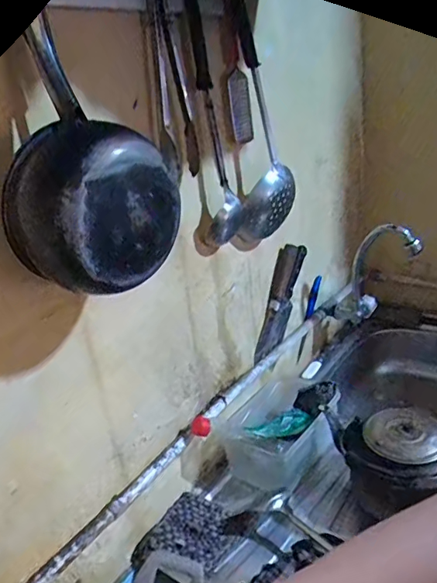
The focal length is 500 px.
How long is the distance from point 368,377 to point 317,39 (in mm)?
962

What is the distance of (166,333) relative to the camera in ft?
2.697

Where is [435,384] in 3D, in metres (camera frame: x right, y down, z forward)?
(0.650, 0.277, 1.498)

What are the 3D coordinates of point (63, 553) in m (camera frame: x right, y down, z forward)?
(-0.213, 0.361, 0.673)

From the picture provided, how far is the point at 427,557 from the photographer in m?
0.351

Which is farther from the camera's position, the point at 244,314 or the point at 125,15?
the point at 244,314

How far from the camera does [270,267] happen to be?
3.552 feet

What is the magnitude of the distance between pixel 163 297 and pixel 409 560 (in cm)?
53.6

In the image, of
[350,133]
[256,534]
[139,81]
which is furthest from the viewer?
[350,133]

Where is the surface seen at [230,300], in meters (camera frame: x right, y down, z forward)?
(0.024, 0.018, 0.995)

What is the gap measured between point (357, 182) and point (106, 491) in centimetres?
118.2

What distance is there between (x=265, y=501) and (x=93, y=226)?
0.554 m

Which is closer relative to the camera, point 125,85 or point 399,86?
point 125,85

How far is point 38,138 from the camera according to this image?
525 mm

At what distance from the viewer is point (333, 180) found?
149.3cm

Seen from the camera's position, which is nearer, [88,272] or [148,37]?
[88,272]

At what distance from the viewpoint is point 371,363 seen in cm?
149.1

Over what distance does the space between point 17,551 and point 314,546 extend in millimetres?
432

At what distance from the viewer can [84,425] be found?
710 mm

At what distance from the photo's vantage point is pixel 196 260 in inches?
34.54

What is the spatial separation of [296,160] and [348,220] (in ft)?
1.029

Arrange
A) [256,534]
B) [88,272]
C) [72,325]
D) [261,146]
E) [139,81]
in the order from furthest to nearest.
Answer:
[261,146] > [256,534] > [139,81] > [72,325] > [88,272]

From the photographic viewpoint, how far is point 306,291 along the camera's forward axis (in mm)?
1288
